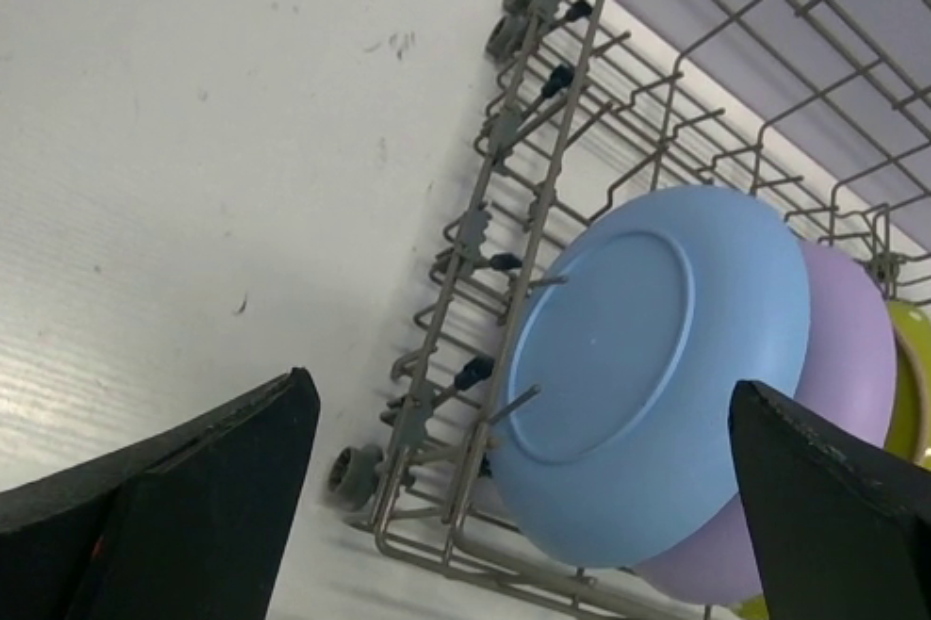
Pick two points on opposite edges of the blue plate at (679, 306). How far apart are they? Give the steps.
Physical size ~ 18.6 cm
Edge pixels: (546, 551), (746, 196)
Size in the image = sqrt((746 - 546)**2 + (551 - 196)**2) = 407 px
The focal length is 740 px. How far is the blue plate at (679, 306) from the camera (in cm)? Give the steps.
Depth = focal length * physical size / size in the image = 740 * 18.6 / 407 = 33.8 cm
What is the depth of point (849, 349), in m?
0.313
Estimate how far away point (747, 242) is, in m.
0.314
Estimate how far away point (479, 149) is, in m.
0.474
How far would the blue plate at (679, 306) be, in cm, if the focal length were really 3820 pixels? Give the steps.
Depth = focal length * physical size / size in the image = 3820 * 18.6 / 407 = 174.6 cm
